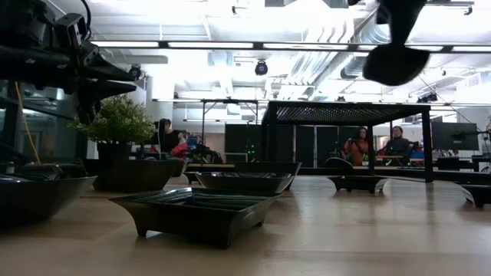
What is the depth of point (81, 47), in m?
0.39
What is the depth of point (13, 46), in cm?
38.5
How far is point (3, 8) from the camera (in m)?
0.38
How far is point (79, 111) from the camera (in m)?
0.43
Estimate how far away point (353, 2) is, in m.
0.41
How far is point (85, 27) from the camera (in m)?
0.39
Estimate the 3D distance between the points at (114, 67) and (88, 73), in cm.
4.4
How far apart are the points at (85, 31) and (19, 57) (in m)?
0.10
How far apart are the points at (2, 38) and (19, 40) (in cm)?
2.4
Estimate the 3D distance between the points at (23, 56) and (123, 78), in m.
0.14
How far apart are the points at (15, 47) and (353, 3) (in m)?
0.54
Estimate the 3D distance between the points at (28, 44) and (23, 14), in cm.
4.4
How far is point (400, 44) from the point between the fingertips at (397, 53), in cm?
1.4
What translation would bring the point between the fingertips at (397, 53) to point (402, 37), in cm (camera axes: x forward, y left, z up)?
-1.3, 0.0, 1.8
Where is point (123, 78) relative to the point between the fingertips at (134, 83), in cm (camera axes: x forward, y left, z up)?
-2.0, 1.0, 0.5
